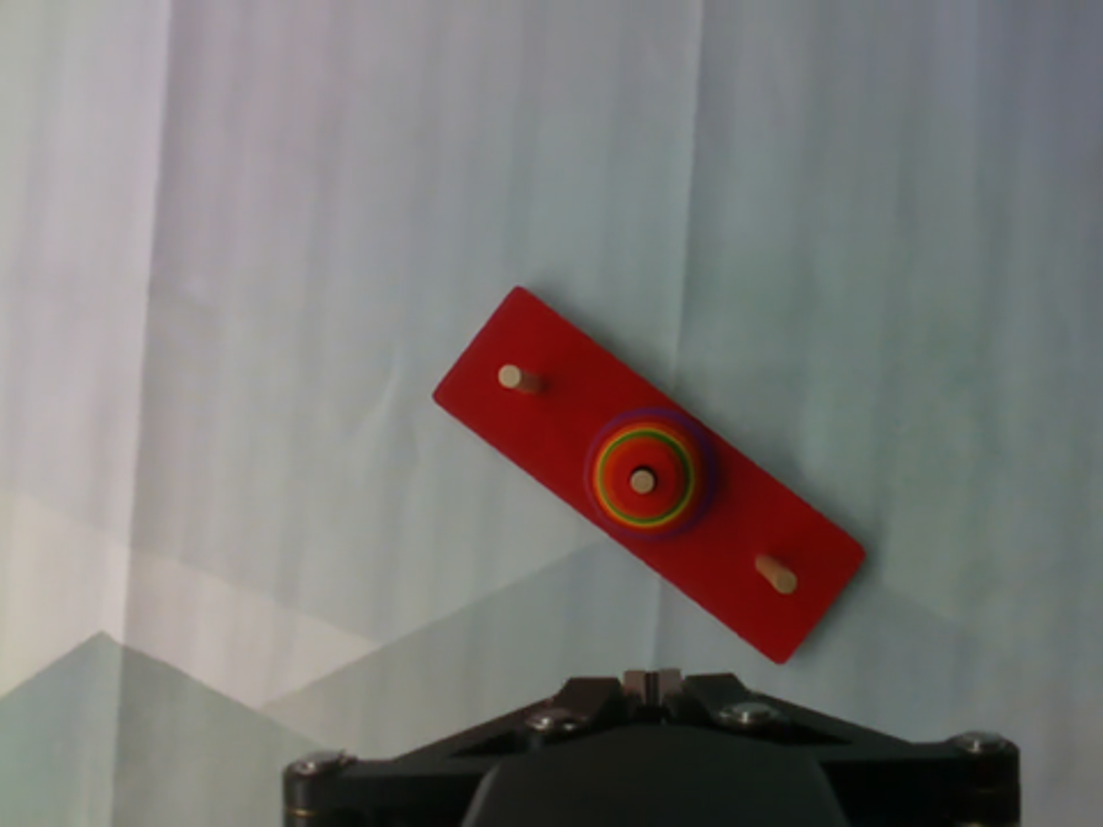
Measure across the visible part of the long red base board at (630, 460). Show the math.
True size: about 17.7 cm
Edge pixels: (474, 342), (825, 609)
Size in the image = sqrt((825 - 474)^2 + (609 - 342)^2) = 441 px
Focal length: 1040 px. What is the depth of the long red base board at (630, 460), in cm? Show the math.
Depth = focal length * true size / size in the image = 1040 * 17.7 / 441 = 41.7 cm
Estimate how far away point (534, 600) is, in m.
0.425
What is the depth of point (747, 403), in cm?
42.6
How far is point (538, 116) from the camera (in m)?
0.428
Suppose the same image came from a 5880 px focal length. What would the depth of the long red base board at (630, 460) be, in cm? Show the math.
Depth = focal length * true size / size in the image = 5880 * 17.7 / 441 = 236.0 cm
